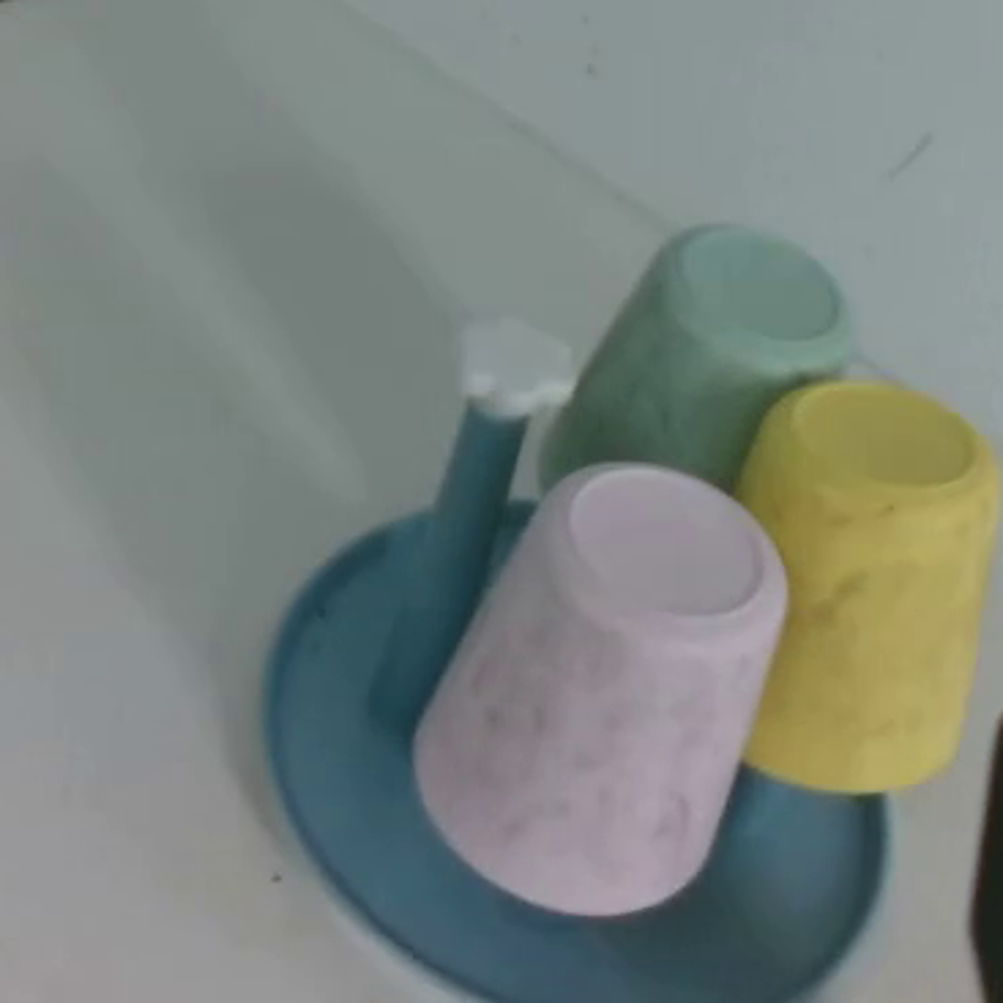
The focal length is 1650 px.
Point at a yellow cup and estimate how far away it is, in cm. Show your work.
Location: (867, 476)
Edges: (869, 383), (869, 791)
Apparent size = 791 - 383 = 408 px
True size ≈ 10.1 cm
Depth = focal length × true size / apparent size = 1650 × 10.1 / 408 = 40.8 cm
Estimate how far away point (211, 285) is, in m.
0.617
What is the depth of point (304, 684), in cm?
47.8
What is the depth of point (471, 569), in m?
0.435
